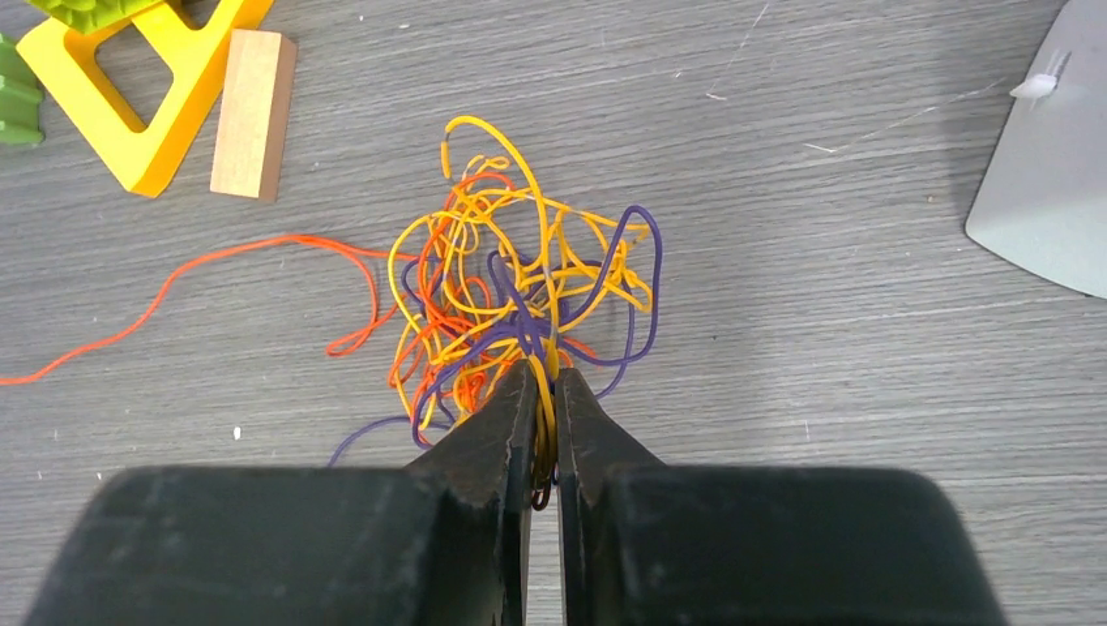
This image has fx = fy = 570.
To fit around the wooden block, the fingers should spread 2.9 cm.
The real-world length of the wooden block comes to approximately 7.5 cm.
